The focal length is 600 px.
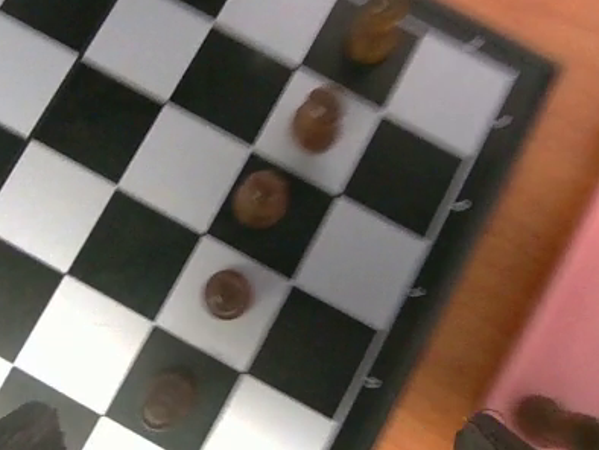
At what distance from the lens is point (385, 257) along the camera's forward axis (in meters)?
0.191

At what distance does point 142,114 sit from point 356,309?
9.2 cm

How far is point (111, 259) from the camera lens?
18.2 cm

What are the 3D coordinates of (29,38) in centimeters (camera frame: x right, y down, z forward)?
(-8.8, -6.1, 18.9)

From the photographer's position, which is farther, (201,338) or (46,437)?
(201,338)

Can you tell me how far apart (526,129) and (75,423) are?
0.171 metres

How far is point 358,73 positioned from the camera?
0.652 feet

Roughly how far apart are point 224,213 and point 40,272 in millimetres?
60

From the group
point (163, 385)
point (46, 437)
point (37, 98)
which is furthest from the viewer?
point (37, 98)

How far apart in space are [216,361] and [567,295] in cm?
12.2

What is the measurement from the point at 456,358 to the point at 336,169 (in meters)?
0.076

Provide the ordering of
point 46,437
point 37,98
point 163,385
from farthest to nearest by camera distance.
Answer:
point 37,98 → point 163,385 → point 46,437

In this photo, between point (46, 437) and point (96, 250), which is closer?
point (46, 437)

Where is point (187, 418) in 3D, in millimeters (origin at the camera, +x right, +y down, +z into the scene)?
(-34, 59, 178)

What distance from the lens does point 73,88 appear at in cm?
18.8

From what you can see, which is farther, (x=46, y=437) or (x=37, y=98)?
(x=37, y=98)

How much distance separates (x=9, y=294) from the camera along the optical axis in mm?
177

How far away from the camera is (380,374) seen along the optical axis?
18.6 cm

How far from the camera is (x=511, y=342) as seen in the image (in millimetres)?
208

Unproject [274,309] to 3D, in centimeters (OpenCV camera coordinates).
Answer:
(-0.8, 2.6, 18.5)

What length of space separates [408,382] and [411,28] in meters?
0.116

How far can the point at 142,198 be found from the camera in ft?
0.608

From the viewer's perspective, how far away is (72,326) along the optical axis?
17.8 cm
